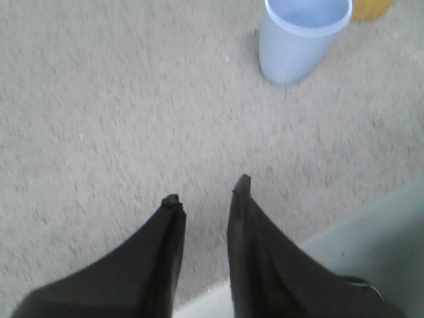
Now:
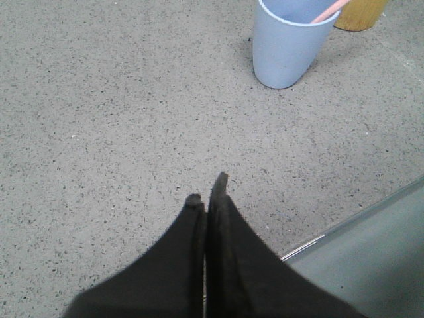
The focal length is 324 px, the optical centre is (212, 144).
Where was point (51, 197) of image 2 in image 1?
[63, 198]
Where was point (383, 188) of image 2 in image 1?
[386, 185]
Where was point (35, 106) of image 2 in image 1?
[43, 106]
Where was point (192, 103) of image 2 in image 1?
[198, 101]
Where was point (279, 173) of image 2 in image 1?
[285, 172]
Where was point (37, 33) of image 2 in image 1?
[41, 29]
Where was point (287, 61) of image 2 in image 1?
[293, 60]
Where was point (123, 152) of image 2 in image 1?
[131, 152]
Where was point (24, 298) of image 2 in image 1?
hidden
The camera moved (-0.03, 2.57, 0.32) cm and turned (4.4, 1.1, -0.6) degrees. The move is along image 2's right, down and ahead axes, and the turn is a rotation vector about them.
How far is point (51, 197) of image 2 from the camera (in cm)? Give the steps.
In image 1: (63, 198)
Lens distortion: small
Corrected for the turn = (63, 198) rotated by (-4.4, -1.1, 0.6) degrees = (52, 223)
Disparity in y = 223 − 197 = 26 px
Pixels from centre = 223 − 144 = 79 px
Depth = (focal length × move down − pixels from centre × move ahead) / disparity = (324 × 2.57 − 79 × 0.32) / 26 = (832.68 − 25.28) / 26 = 807.4 / 26 = 31.1 cm
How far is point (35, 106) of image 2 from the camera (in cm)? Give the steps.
In image 1: (43, 106)
Lens distortion: small
Corrected for the turn = (43, 106) rotated by (-4.4, -1.1, 0.6) degrees = (36, 129)
Disparity in y = 129 − 106 = 23 px
Pixels from centre = 129 − 144 = -15 px
Depth = (focal length × move down − pixels from centre × move ahead) / disparity = (324 × 2.57 − (-15) × 0.32) / 23 = (832.68 − (-4.8)) / 23 = 837.48 / 23 = 36.4 cm
